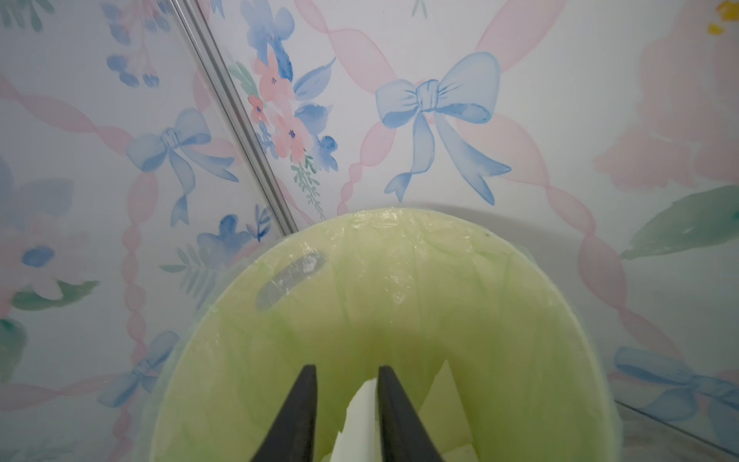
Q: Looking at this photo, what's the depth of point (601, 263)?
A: 28.0 centimetres
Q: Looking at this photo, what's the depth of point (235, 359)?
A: 22.5 centimetres
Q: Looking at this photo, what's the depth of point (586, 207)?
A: 26.2 centimetres
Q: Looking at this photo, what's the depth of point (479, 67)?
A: 25.6 centimetres
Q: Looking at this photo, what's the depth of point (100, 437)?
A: 46.7 centimetres
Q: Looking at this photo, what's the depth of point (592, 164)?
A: 24.2 centimetres
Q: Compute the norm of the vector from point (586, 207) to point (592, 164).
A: 4.3 centimetres
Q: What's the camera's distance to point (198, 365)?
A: 19.5 centimetres
